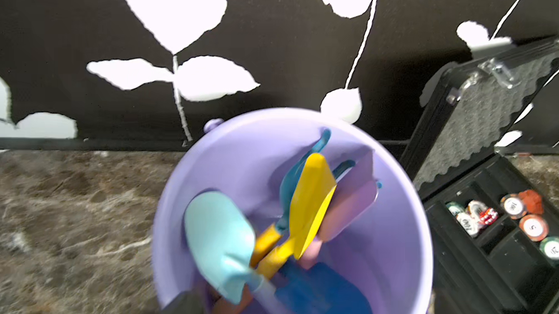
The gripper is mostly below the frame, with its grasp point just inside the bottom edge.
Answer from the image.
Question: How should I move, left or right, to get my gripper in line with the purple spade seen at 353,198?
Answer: Right.

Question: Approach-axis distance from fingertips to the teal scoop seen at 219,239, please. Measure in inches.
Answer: About 4.4in.

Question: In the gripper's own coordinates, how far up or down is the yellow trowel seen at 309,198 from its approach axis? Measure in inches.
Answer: Down 2.8in.

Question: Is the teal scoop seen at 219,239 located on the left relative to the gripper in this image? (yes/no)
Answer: Yes.

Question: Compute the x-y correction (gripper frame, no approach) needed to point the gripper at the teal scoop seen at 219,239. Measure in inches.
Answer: Left 3.2in, down 3.3in.

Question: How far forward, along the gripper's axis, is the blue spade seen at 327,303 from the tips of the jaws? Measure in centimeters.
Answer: About 9.6cm.

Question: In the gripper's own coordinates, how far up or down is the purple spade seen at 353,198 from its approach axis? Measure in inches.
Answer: Down 2.2in.

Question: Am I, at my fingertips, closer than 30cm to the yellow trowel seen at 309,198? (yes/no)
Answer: Yes.

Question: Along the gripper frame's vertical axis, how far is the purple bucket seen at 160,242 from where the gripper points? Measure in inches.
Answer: Down 1.8in.

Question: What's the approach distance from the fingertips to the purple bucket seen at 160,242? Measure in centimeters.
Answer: About 7.1cm.

